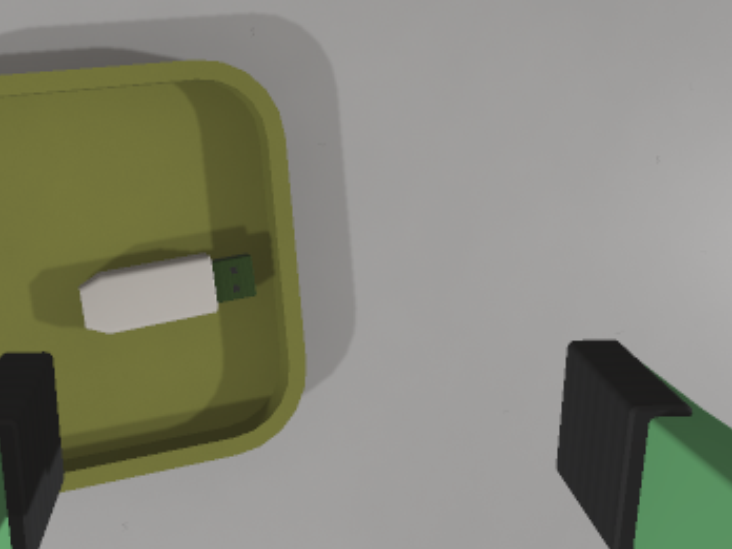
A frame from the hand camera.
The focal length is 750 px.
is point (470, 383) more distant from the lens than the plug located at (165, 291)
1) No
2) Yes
2) Yes
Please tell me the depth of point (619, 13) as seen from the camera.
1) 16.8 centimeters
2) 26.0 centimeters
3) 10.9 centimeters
2) 26.0 centimeters
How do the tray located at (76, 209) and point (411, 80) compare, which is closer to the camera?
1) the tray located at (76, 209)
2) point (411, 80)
1) the tray located at (76, 209)
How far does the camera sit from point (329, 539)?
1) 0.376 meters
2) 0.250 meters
2) 0.250 meters
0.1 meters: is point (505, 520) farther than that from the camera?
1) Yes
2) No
1) Yes
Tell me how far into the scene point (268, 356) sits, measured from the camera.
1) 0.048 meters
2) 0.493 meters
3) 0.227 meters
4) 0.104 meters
3) 0.227 meters
